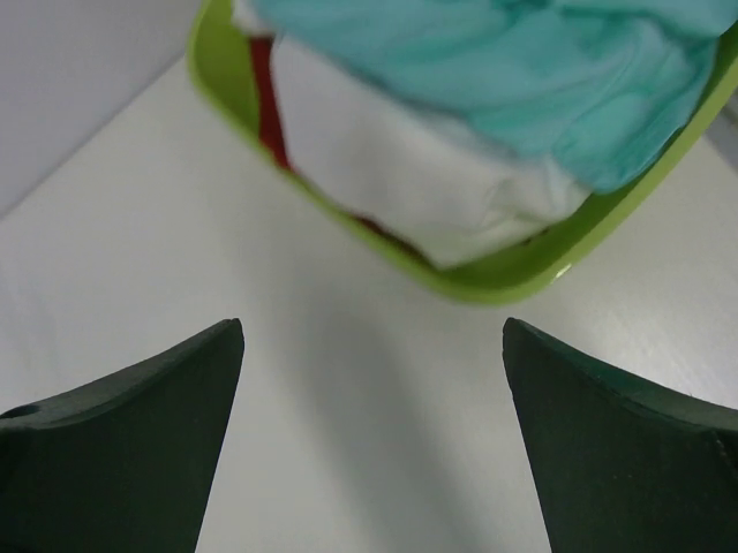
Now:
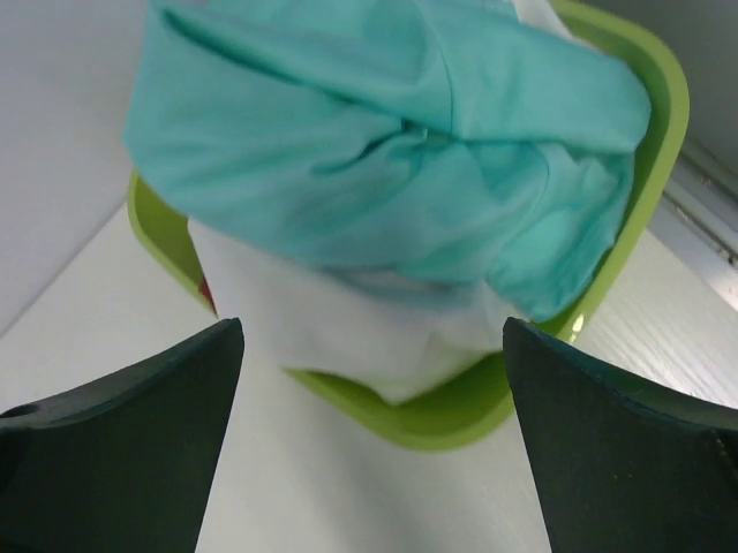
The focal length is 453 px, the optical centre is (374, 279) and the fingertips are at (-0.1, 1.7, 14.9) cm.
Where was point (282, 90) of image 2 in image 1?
out of view
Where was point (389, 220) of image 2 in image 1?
[475, 65]
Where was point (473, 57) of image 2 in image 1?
out of view
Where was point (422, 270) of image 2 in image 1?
[493, 127]
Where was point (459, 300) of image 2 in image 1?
[524, 165]
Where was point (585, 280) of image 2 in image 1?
[650, 158]
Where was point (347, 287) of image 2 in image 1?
[424, 128]
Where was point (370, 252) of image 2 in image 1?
[453, 95]
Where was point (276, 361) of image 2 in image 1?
[334, 201]
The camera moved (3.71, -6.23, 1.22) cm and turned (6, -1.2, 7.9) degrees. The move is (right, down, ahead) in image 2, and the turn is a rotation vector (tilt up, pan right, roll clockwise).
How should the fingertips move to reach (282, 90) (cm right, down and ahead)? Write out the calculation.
Match in image 1: out of view, so can't triangulate
Estimated depth ≈ 21.7 cm
Right of the camera = (x - centre x) × depth / focal length = (282 - 374) × 21.7 / 453 = -4.4 cm
Down from the camera = (y - centre y) × depth / focal length = (90 - 279) × 21.7 / 453 = -9.1 cm
From the fingertips = (right, down, depth) - fingertips = (-4.4, -9.1, 21.7) - (-0.1, 1.7, 14.9) = (-4.3, -10.8, 6.8) cm
If I closed now, would that point be between the fingertips? no
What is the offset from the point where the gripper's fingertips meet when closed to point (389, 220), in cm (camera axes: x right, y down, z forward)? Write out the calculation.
Match in image 1: (475, 65)
Lens distortion: small
Without the rotation = (475, 65) rotated by (-6, 1.2, -7.9) degrees = (454, 108)
Parallax in y = 108 - 220 = -112 px
Pixels from centre = 108 - 279 = -171 px
Depth = (focal length × move down - pixels from centre × move ahead) / parallax = (453 × (-6.23) - (-171) × 1.22) / (-112) = (-2822.19 - (-208.62)) / (-112) = -2613.57 / (-112) = 23.3 cm
Right of the camera = (x - centre x) × depth / focal length = (389 - 374) × 23.3 / 453 = 0.8 cm
Down from the camera = (y - centre y) × depth / focal length = (220 - 279) × 23.3 / 453 = -3.0 cm
From the fingertips = (right, down, depth) - fingertips = (0.8, -3.0, 23.3) - (-0.1, 1.7, 14.9) = (0.9, -4.7, 8.4) cm
If I closed now, would that point be between the fingertips? no
